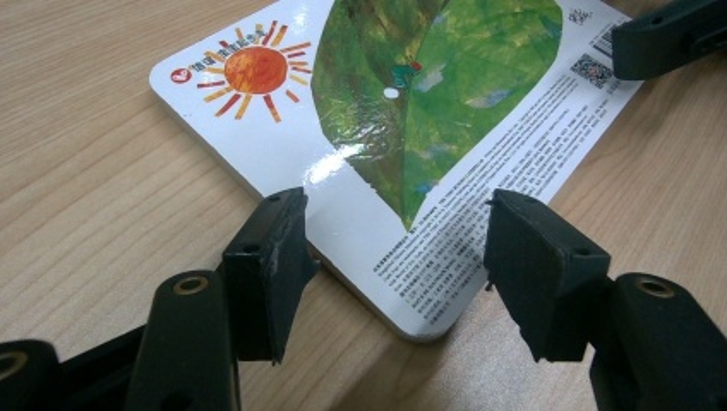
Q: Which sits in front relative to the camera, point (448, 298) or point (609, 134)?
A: point (448, 298)
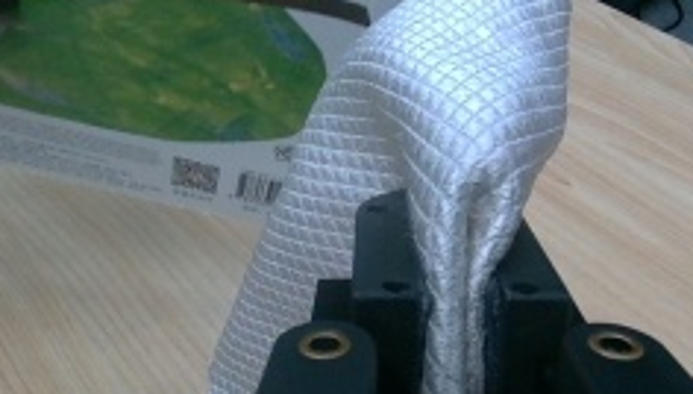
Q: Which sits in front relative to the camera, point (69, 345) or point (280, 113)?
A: point (280, 113)
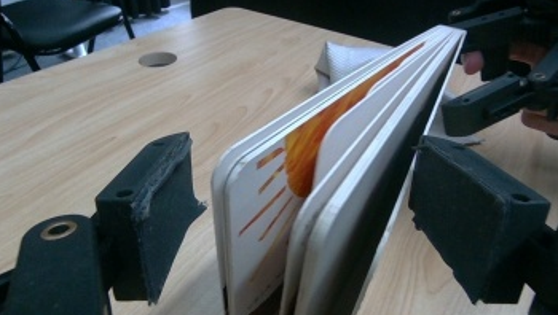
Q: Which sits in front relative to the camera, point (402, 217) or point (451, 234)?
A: point (451, 234)
